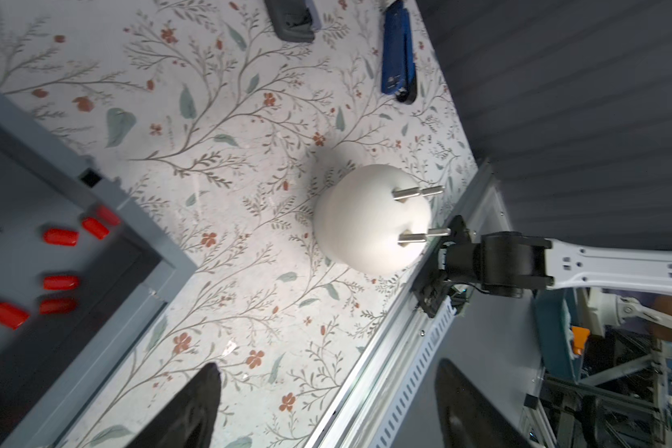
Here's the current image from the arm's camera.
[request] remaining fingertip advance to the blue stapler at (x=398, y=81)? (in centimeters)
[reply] around 40.5 cm
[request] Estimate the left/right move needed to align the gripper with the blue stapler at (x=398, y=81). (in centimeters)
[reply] right 11.5 cm
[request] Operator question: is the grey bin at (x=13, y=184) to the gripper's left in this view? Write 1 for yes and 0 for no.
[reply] 1
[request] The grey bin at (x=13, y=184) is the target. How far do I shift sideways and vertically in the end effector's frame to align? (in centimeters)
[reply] left 21.3 cm, up 2.4 cm
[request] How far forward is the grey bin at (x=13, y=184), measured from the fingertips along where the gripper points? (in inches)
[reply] around 4.6 in
